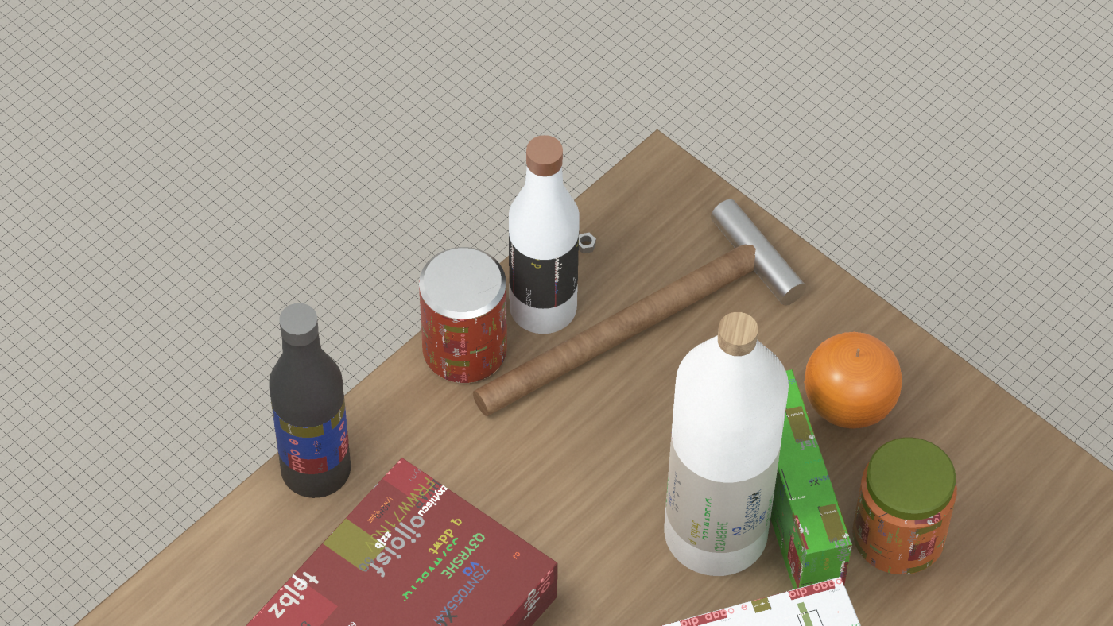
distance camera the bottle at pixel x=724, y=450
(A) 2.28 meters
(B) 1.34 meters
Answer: (A) 2.28 meters
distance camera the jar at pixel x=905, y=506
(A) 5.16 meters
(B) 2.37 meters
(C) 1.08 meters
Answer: (B) 2.37 meters
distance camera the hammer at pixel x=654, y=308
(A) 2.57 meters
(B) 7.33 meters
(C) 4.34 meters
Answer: (A) 2.57 meters
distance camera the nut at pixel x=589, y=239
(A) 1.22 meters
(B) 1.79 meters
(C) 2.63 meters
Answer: (C) 2.63 meters
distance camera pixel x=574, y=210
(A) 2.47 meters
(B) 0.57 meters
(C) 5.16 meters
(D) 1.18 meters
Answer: (A) 2.47 meters
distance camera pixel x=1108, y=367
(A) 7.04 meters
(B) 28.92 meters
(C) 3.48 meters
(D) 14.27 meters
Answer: (C) 3.48 meters
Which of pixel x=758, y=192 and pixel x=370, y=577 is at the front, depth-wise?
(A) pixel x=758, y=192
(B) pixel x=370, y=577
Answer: (B) pixel x=370, y=577
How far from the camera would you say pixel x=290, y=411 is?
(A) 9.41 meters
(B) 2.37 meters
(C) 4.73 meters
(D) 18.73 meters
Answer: (B) 2.37 meters
